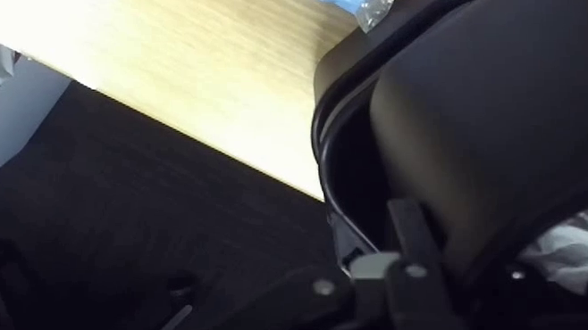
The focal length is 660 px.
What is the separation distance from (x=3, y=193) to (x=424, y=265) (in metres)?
1.419

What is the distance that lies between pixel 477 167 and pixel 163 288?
53.27 inches

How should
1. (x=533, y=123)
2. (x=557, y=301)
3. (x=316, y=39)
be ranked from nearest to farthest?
(x=557, y=301), (x=533, y=123), (x=316, y=39)

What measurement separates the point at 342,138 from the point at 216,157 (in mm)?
1080

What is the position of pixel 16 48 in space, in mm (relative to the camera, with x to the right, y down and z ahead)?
(-207, -87, 496)

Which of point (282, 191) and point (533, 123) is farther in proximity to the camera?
point (282, 191)

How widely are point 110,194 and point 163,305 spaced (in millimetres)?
259

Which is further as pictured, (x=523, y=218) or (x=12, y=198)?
(x=12, y=198)

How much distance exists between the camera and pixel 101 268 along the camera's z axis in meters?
1.446

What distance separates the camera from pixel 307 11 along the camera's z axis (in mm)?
483

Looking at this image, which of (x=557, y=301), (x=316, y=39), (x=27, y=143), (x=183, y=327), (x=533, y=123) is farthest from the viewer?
(x=183, y=327)

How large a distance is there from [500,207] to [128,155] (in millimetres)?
1296

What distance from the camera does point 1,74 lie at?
656 millimetres

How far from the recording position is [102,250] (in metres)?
1.434

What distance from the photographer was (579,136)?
0.130m

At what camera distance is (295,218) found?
1.406 meters

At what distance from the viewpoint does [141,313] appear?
4.540 ft

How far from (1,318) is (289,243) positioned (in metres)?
0.606

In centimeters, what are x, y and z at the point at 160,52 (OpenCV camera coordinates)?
(-10.0, -8.5, 49.5)

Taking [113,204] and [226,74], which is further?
[113,204]

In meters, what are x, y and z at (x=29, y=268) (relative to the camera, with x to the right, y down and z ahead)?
(-0.576, 0.226, 1.450)

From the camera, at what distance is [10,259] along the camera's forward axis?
1.425m

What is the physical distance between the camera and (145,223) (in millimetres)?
1412
